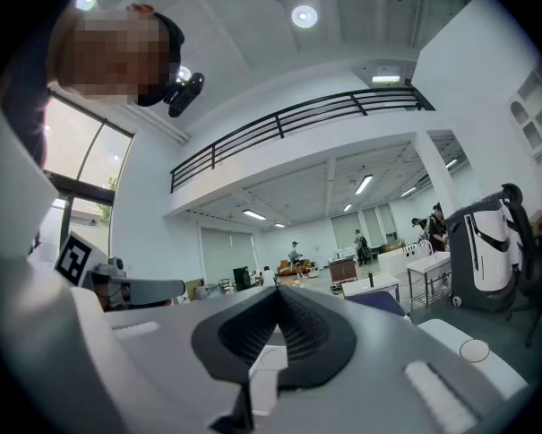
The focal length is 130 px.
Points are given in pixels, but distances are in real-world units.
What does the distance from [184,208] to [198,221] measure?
1135mm

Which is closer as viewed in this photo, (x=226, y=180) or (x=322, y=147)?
(x=322, y=147)

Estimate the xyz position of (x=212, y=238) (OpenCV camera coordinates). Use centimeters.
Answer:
(-186.6, 66.6, 414.2)

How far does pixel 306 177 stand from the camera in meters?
2.781

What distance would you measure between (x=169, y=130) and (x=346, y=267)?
20.842ft

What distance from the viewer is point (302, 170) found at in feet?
8.196

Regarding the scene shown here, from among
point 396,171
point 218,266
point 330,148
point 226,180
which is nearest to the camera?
point 330,148

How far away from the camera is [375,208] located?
4.571 metres

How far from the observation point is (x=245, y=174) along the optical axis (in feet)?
6.712

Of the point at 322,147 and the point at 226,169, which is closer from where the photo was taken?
the point at 322,147

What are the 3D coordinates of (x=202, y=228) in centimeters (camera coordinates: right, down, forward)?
(-207.5, 32.9, 384.7)

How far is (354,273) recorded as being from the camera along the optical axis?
3310 mm

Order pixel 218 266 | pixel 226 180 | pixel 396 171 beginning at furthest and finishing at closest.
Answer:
1. pixel 218 266
2. pixel 396 171
3. pixel 226 180

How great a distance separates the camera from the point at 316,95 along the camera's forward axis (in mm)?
2130

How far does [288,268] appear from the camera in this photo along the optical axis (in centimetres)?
537.4

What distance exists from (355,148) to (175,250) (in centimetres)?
414.5

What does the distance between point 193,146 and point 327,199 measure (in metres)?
4.128

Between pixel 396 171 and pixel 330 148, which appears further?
pixel 396 171

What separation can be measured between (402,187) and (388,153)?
3165 millimetres

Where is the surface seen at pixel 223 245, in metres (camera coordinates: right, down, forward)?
(-1.634, 0.962, 4.480)

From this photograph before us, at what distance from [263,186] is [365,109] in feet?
7.950

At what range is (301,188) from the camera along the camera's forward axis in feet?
10.683

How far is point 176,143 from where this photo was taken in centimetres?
342.0
